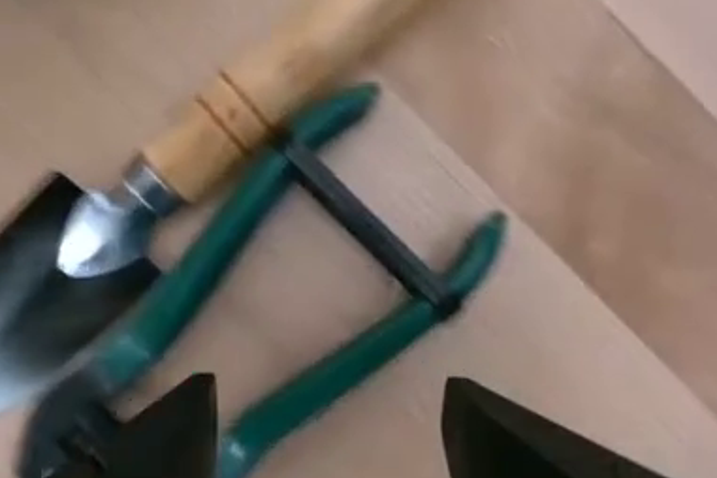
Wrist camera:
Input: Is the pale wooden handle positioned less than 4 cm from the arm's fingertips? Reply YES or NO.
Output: NO
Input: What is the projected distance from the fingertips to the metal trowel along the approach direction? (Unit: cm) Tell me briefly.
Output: 3.9 cm or so.
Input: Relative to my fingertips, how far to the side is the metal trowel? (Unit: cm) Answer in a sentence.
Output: That's 6.2 cm to the left.
